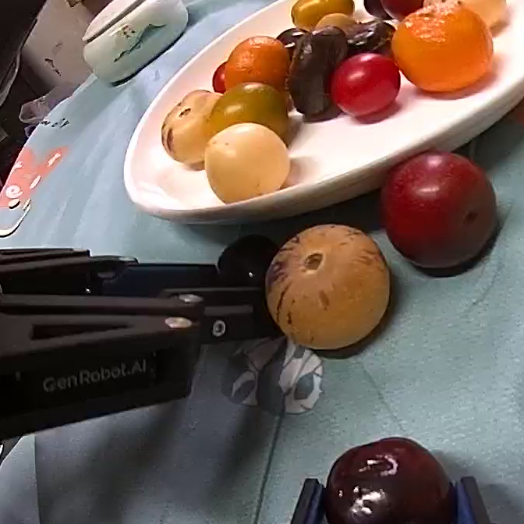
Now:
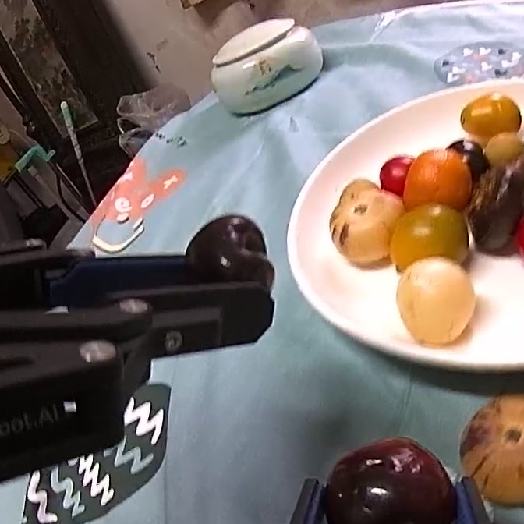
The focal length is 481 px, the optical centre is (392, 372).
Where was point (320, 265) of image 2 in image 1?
[156, 175]
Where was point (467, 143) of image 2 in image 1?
[294, 32]
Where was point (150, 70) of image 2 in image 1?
[50, 74]
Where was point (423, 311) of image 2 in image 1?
[224, 172]
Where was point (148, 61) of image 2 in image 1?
[47, 67]
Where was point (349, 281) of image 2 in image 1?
[187, 182]
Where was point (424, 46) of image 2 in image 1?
out of view
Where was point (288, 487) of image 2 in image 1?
hidden
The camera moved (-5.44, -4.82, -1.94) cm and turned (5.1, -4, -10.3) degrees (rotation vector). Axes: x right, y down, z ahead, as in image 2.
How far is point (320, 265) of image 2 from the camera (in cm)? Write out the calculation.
Match in image 1: (156, 175)
Lens distortion: too large to triangulate
Depth by eye ≈ 26.5 cm
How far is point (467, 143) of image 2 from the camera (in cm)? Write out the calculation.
Match in image 1: (294, 32)
Lens distortion: too large to triangulate
Depth by eye ≈ 27.1 cm
